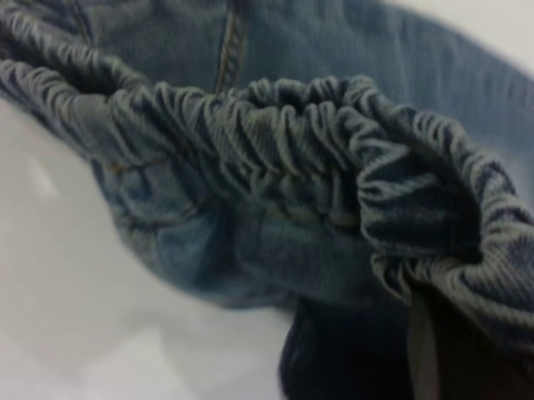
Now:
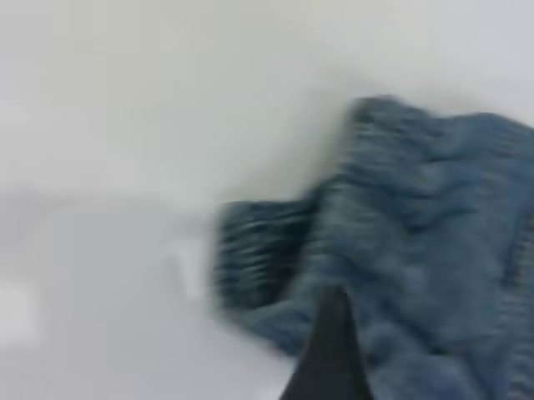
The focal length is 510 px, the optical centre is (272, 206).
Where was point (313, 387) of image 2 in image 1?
on the gripper
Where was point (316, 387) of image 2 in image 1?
on the gripper
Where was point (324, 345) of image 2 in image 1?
on the gripper
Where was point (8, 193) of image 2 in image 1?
out of view
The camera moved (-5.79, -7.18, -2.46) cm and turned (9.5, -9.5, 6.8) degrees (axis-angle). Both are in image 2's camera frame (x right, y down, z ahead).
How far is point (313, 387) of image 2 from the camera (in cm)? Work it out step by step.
In image 1: it moves with the camera, so can't triangulate
Depth ≈ 8.4 cm
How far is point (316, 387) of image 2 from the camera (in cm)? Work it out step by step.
In image 1: it moves with the camera, so can't triangulate
Depth ≈ 8.4 cm
